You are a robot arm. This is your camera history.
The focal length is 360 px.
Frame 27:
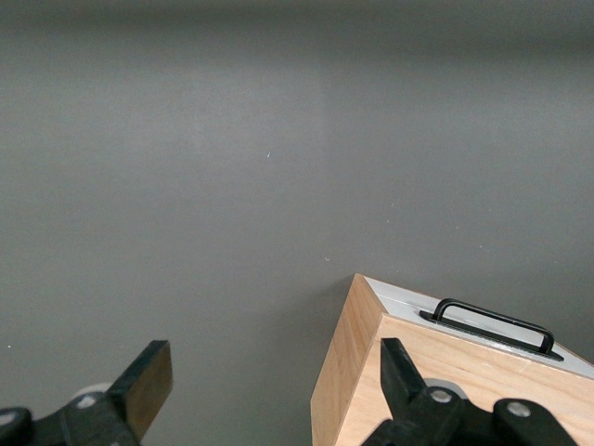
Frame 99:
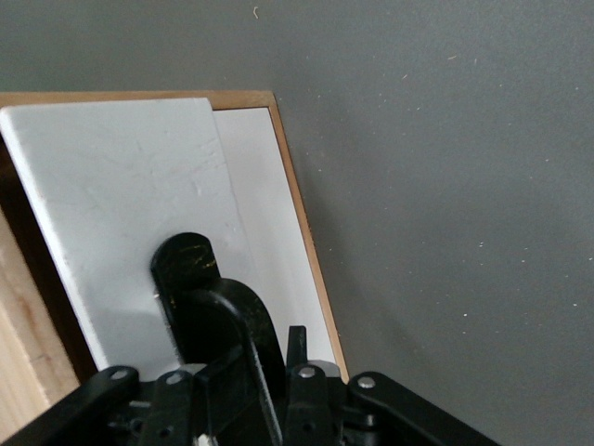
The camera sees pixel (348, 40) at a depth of 23.5cm.
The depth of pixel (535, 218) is 21.2cm.
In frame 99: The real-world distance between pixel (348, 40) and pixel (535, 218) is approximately 16.1cm.
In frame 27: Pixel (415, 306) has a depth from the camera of 51.4cm.
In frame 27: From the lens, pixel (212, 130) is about 59.8cm away.
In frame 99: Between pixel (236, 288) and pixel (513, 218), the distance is 17.4cm.
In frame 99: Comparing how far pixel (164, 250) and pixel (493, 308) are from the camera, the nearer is pixel (164, 250).
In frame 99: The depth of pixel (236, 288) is 14.7cm.
